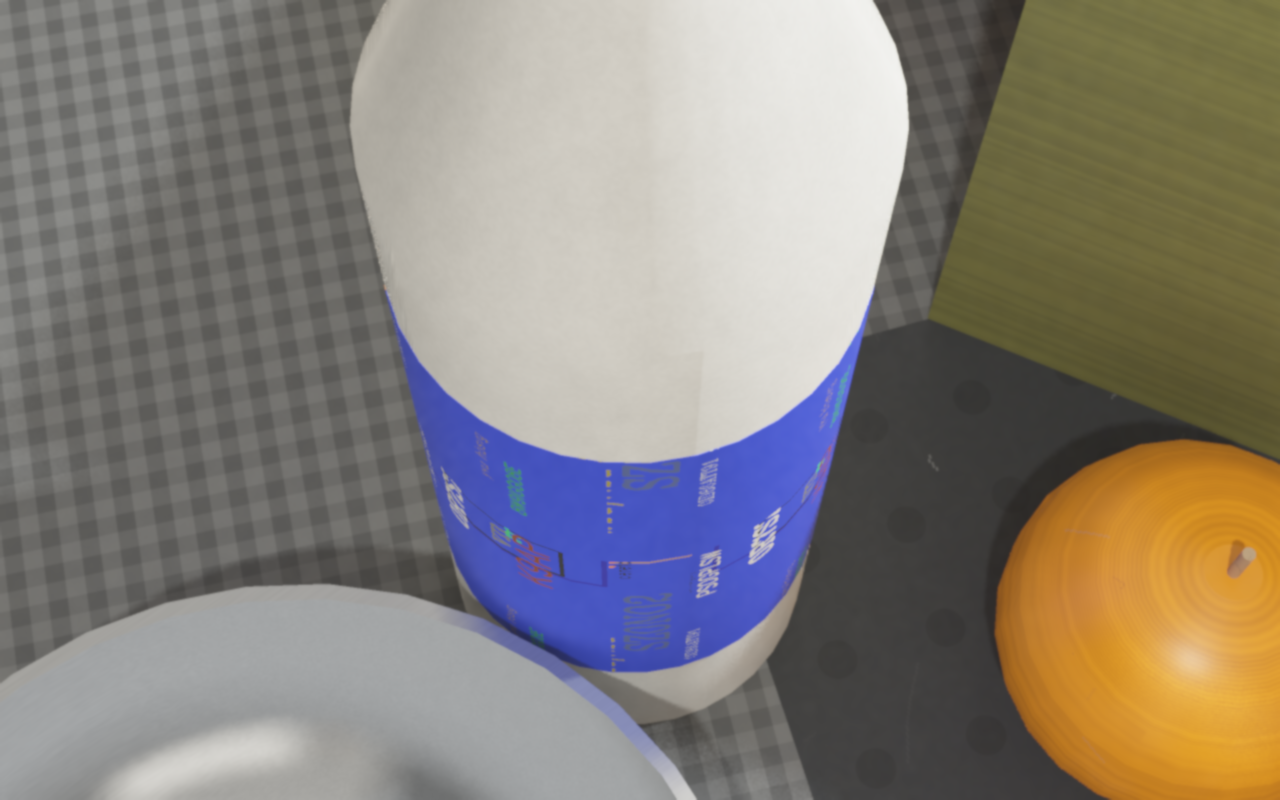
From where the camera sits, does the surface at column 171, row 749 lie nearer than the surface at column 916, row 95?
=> yes
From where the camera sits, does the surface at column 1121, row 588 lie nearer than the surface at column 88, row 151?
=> yes
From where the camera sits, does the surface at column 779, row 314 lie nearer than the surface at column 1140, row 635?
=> yes
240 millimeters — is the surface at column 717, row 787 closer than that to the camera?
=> no
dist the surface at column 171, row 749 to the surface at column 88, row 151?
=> About 159 millimeters, straight-line.
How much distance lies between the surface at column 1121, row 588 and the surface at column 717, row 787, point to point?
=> Approximately 100 millimeters.
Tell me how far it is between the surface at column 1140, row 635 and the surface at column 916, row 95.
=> Roughly 172 millimeters in a straight line.
